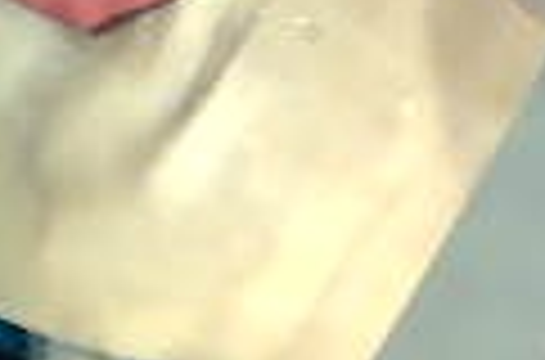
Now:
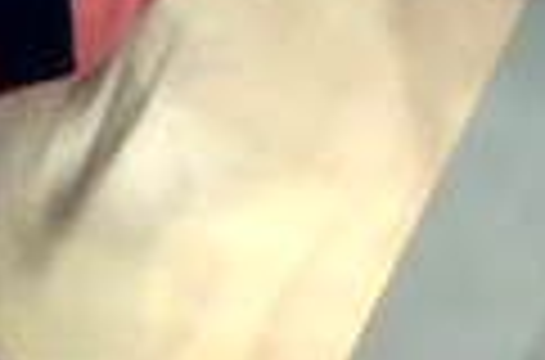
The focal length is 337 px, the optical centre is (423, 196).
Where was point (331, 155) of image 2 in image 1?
[374, 173]
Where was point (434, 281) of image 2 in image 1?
[470, 280]
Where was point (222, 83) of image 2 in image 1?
[284, 115]
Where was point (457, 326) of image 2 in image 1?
[487, 324]
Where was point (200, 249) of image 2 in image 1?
[261, 247]
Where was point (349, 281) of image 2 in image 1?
[384, 278]
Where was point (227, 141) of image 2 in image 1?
[287, 162]
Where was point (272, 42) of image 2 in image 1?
[325, 80]
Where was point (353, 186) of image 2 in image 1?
[392, 199]
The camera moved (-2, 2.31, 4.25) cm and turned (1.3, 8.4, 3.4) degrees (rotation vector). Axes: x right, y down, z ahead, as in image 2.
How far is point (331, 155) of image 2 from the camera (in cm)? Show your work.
Match in image 1: (374, 173)
Lens distortion: small
Corrected for the turn = (374, 173) rotated by (-1.3, -8.4, -3.4) degrees = (321, 185)
Shift in y = 185 - 155 = 30 px
Pixels from centre = 185 - 196 = -11 px
Depth = (focal length * move down - pixels from centre * move ahead) / shift = (337 * 2.31 - (-11) * 4.25) / 30 = (778.47 - (-46.75)) / 30 = 825.22 / 30 = 27.5 cm
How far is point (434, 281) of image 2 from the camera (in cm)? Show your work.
Match in image 1: (470, 280)
Lens distortion: small
Corrected for the turn = (470, 280) rotated by (-1.3, -8.4, -3.4) degrees = (426, 286)
Shift in x = 426 - 434 = -8 px, too small to triangulate
Depth ≈ 84.8 cm
